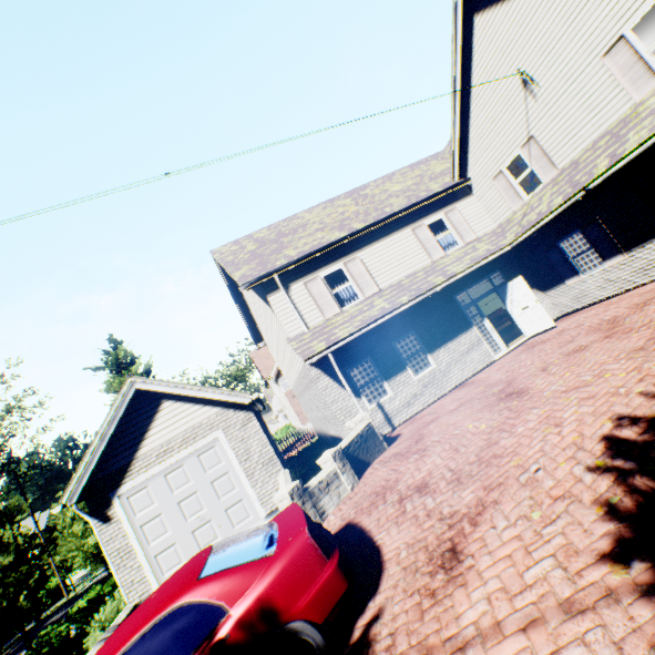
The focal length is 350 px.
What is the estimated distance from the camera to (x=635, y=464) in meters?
3.28

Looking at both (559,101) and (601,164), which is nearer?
(601,164)

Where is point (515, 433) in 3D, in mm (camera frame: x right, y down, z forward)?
(2931, 1648, 5438)

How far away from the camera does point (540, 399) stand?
616 cm

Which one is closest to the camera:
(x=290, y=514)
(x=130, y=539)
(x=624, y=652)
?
(x=624, y=652)

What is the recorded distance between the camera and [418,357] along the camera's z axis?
1335cm

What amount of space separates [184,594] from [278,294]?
10017 millimetres

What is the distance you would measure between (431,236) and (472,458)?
10638mm

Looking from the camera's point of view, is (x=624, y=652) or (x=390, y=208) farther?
(x=390, y=208)

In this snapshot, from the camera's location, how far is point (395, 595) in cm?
378

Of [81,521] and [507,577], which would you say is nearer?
[507,577]

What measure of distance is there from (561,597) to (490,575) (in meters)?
0.68

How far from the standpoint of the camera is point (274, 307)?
12701 mm

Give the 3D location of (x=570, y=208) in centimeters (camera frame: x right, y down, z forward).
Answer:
(829, -405, 1186)

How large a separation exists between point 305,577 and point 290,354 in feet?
36.4

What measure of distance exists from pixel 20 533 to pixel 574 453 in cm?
2050

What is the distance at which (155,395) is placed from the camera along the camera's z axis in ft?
37.5

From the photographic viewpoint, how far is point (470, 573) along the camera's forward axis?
336cm

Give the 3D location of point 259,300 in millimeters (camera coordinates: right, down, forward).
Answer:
(-2837, -1134, 15047)

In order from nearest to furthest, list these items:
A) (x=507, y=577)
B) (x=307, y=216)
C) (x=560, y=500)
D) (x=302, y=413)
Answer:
1. (x=507, y=577)
2. (x=560, y=500)
3. (x=307, y=216)
4. (x=302, y=413)

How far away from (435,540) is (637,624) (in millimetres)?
2145

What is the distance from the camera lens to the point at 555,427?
4.89 metres

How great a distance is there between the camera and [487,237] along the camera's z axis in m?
14.4
